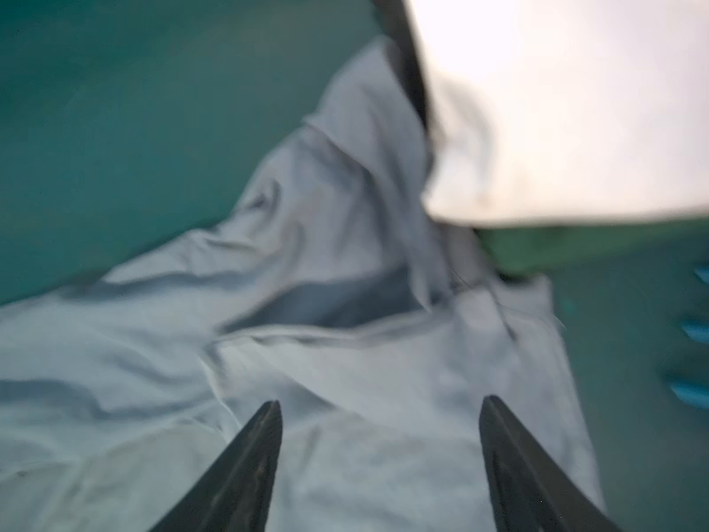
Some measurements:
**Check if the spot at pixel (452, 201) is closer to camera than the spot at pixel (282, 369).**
yes

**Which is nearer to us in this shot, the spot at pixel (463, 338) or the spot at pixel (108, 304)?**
the spot at pixel (463, 338)

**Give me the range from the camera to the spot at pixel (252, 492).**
approx. 8.3cm

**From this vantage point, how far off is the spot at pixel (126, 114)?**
approx. 24.4cm

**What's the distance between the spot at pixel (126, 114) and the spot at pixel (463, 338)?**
approx. 30.1cm

